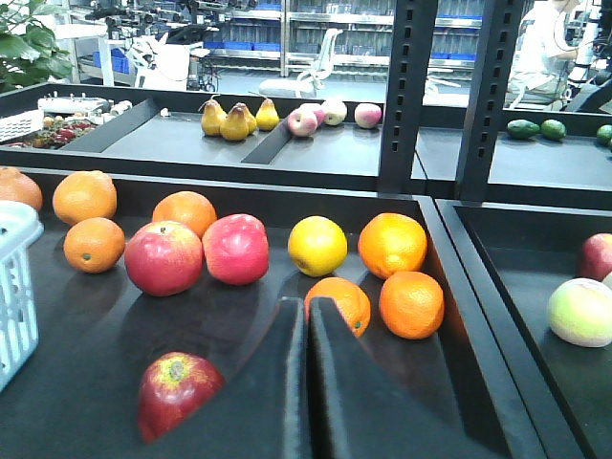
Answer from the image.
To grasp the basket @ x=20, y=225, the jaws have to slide left.
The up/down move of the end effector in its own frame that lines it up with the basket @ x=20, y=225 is 4 in down.
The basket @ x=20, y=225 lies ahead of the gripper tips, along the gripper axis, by 12 in.
